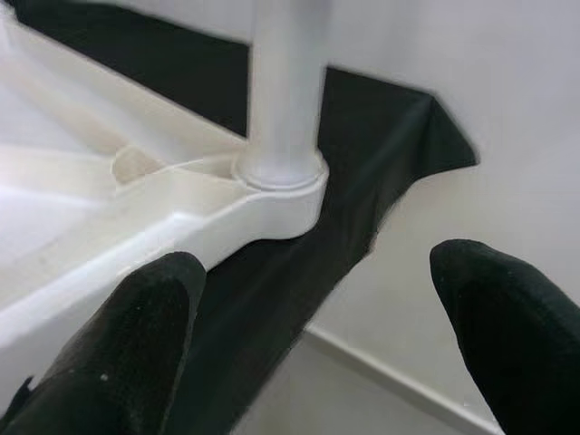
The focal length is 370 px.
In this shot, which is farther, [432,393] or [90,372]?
[432,393]

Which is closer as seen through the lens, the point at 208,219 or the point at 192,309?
the point at 192,309

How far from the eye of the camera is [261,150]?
0.216 metres

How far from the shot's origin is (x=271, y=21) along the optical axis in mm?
170

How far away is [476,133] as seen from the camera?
0.486 metres

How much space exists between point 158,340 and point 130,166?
0.701ft

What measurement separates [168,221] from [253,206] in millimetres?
52

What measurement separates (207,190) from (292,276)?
0.077m

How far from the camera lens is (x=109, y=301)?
7.1 centimetres

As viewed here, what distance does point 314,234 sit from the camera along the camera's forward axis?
0.254m

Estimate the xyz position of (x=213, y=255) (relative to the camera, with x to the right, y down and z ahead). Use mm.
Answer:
(-45, 22, 213)

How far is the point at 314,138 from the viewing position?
0.744ft

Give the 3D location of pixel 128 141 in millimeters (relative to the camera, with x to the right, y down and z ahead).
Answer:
(-125, -57, 281)

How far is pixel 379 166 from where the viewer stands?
331mm

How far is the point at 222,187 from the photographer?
226 millimetres

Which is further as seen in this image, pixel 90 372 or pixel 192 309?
pixel 192 309

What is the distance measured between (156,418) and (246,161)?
17.2 centimetres

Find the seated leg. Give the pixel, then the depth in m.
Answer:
(285, 90), 0.193 m
